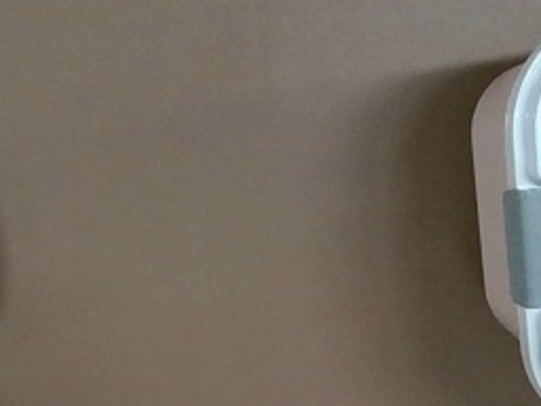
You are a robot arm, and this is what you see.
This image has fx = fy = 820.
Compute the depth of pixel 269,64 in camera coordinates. 58.0 centimetres
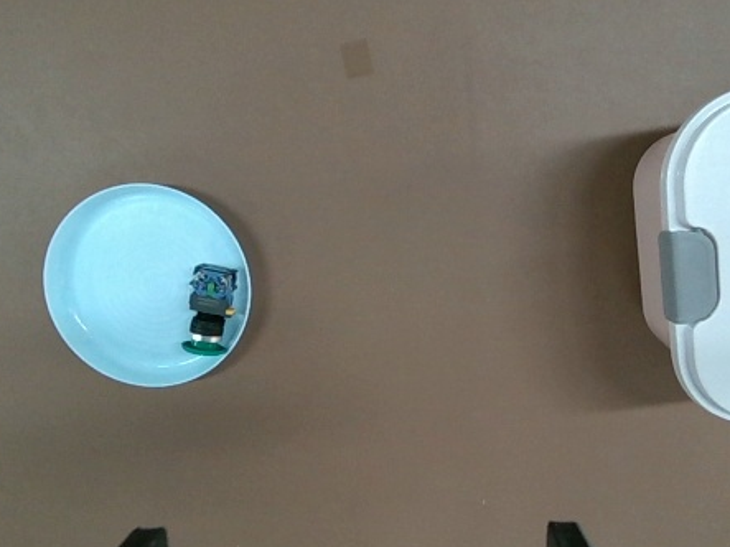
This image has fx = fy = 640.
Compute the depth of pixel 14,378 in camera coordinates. 62.3 centimetres
